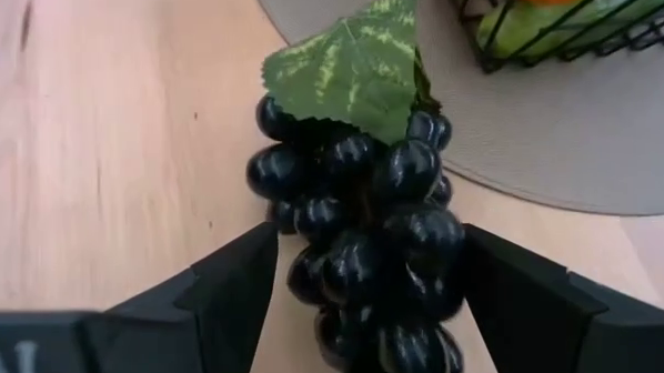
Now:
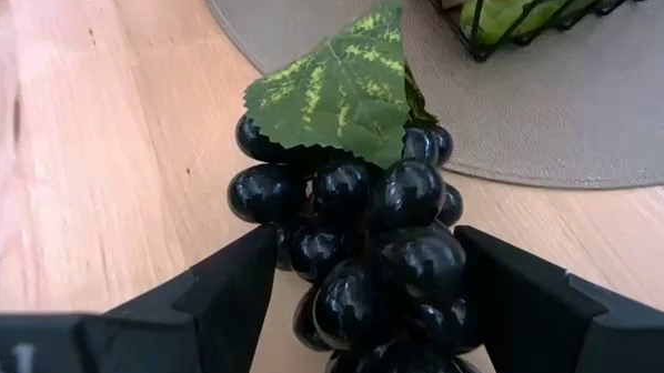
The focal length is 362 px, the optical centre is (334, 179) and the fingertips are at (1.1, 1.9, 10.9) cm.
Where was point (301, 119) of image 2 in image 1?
[314, 93]
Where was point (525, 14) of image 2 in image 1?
[540, 37]
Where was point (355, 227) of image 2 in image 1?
[358, 195]
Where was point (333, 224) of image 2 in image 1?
[337, 191]
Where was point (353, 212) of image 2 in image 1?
[357, 182]
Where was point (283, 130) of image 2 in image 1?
[297, 103]
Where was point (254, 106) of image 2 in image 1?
[271, 77]
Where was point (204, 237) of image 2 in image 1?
[202, 182]
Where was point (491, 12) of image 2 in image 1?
[509, 28]
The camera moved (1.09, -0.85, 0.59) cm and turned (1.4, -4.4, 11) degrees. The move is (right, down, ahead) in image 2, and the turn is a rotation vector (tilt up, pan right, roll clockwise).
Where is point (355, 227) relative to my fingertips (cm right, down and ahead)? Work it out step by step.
In image 1: (358, 195)
Lens distortion: small
Without the rotation = (358, 195) rotated by (-1.4, 4.4, -11) degrees = (389, 196)
Disparity in x = 389 - 355 = 34 px
Pixels from centre = 389 - 334 = 55 px
Depth = (focal length * move right - pixels from centre * move ahead) / disparity = (362 * 1.09 - 55 * 0.59) / 34 = (394.58 - 32.45) / 34 = 362.13 / 34 = 10.7 cm
Right of the camera = (x - centre x) * depth / focal length = (355 - 334) * 10.7 / 362 = 0.6 cm
Down from the camera = (y - centre y) * depth / focal length = (227 - 179) * 10.7 / 362 = 1.4 cm
From the fingertips = (right, down, depth) - fingertips = (0.6, 1.4, 10.7) - (1.1, 1.9, 10.9) = (-0.5, -0.5, -0.2) cm
Between the fingers? yes
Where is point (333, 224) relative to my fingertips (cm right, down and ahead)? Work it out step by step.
In image 1: (337, 191)
Lens distortion: small
Without the rotation = (337, 191) rotated by (-1.4, 4.4, -11) degrees = (368, 196)
Disparity in x = 368 - 333 = 35 px
Pixels from centre = 368 - 334 = 34 px
Depth = (focal length * move right - pixels from centre * move ahead) / disparity = (362 * 1.09 - 34 * 0.59) / 35 = (394.58 - 20.06) / 35 = 374.52 / 35 = 10.7 cm
Right of the camera = (x - centre x) * depth / focal length = (333 - 334) * 10.7 / 362 = 0.0 cm
Down from the camera = (y - centre y) * depth / focal length = (224 - 179) * 10.7 / 362 = 1.3 cm
From the fingertips = (right, down, depth) - fingertips = (0.0, 1.3, 10.7) - (1.1, 1.9, 10.9) = (-1.1, -0.6, -0.2) cm
Between the fingers? yes
